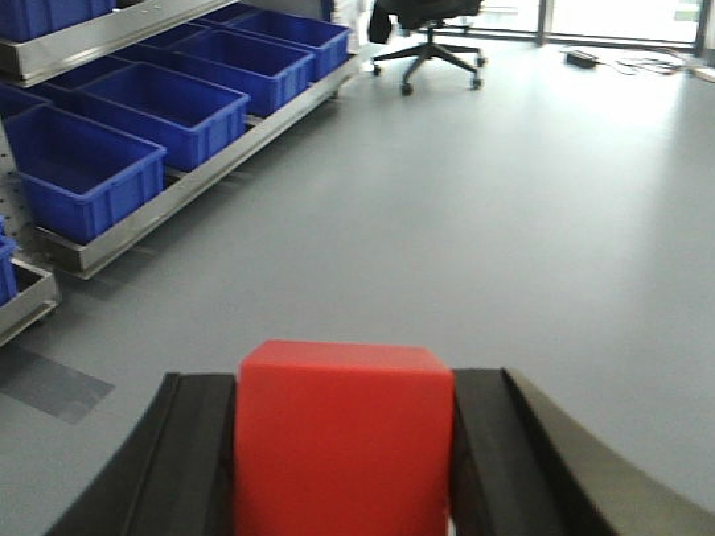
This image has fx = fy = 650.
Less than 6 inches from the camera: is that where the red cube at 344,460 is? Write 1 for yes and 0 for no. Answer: 1
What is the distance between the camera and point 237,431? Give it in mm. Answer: Somewhere near 100 millimeters.
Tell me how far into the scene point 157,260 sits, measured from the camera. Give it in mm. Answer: Looks like 2027 millimeters.
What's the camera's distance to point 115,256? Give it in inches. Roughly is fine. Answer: It's about 75 inches away.
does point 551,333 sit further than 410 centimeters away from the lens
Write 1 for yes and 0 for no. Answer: 0
